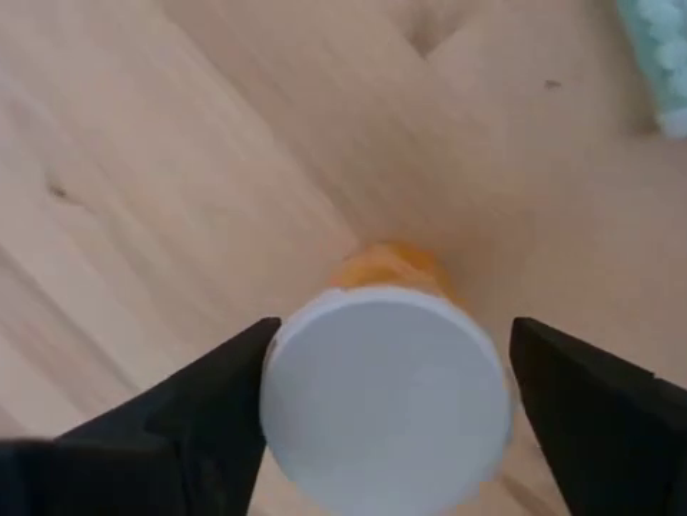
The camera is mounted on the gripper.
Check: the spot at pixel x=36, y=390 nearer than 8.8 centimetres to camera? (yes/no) no
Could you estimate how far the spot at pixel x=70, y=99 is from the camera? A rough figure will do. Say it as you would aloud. fifteen centimetres
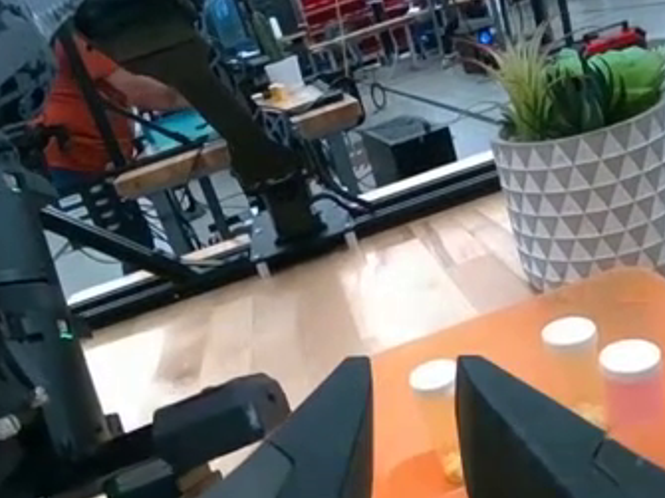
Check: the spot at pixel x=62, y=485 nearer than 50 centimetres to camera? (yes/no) yes
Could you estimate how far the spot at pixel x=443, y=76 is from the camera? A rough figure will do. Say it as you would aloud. four hundred twenty-six centimetres
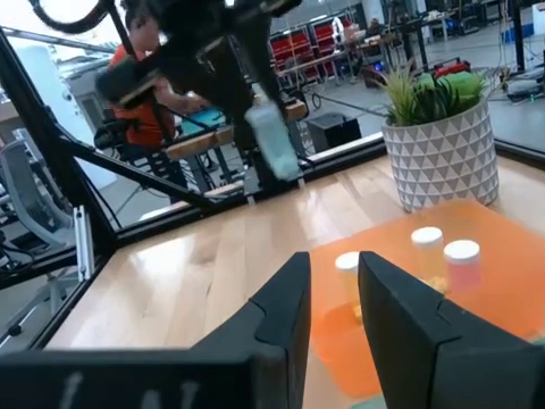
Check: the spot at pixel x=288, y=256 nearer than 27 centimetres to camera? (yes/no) no
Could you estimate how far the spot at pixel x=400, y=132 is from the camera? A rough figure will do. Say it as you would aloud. forty-four centimetres
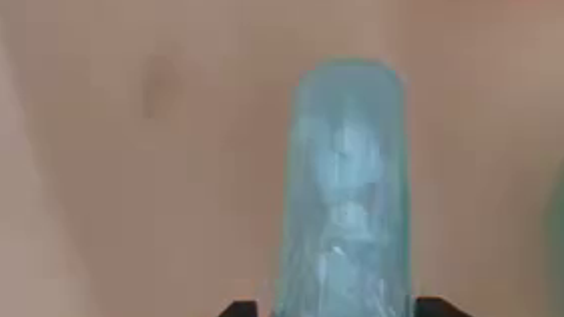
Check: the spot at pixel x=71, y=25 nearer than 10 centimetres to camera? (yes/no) no
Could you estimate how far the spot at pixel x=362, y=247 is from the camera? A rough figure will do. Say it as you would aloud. eleven centimetres
